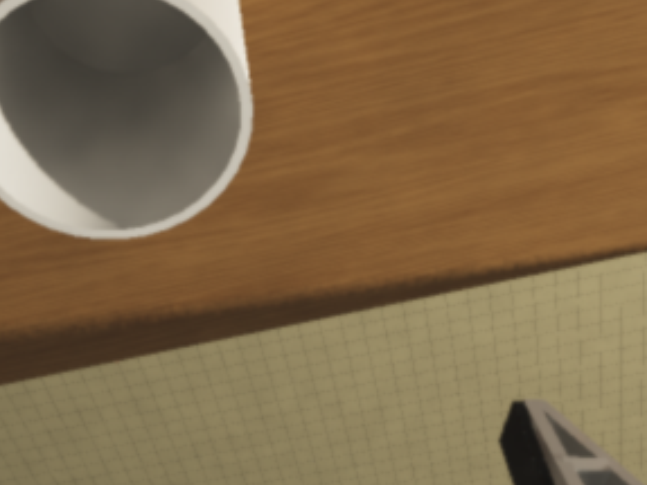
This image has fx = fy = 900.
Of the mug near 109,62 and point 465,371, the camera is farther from point 465,371.
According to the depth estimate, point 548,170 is 41.3cm from the camera.
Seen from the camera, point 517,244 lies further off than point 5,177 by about 17.9cm.
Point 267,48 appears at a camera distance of 36.0cm.
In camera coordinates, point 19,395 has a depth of 162.9cm.
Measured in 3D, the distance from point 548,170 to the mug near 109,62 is 19.8cm.
